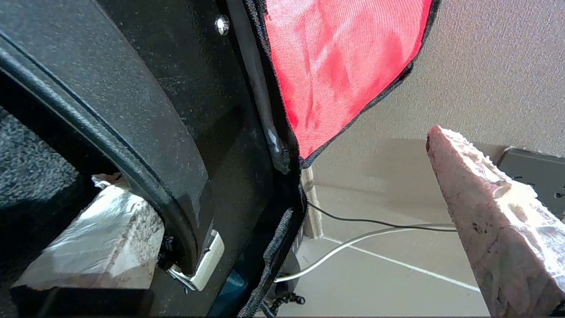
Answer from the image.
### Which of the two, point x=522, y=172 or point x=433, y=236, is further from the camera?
Point x=433, y=236

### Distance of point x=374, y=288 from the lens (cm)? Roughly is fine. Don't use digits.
Sixty-six centimetres

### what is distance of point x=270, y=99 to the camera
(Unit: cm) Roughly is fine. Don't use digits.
Twenty centimetres

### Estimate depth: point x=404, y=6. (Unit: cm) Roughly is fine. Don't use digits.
Twenty-three centimetres

